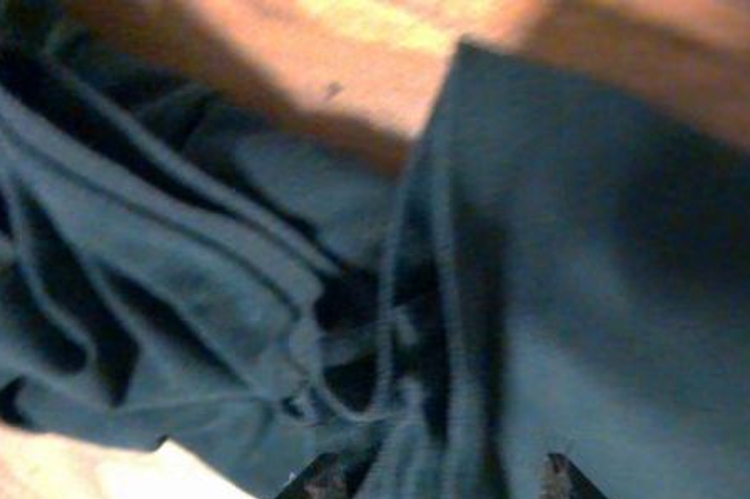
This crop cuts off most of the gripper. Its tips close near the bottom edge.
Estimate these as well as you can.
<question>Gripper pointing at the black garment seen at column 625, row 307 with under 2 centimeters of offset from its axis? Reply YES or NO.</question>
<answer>NO.</answer>
